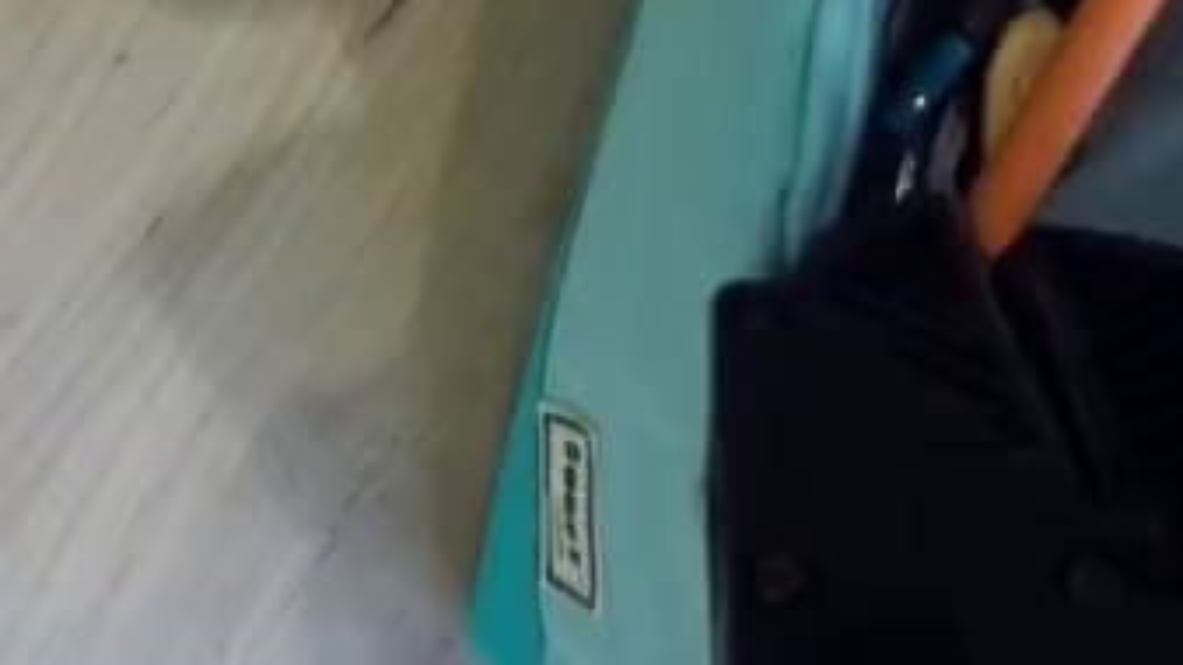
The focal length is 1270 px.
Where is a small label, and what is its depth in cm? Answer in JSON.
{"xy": [572, 446], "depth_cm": 22.3}
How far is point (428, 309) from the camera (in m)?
0.25
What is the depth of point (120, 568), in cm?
23.6
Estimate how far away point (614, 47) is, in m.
0.27
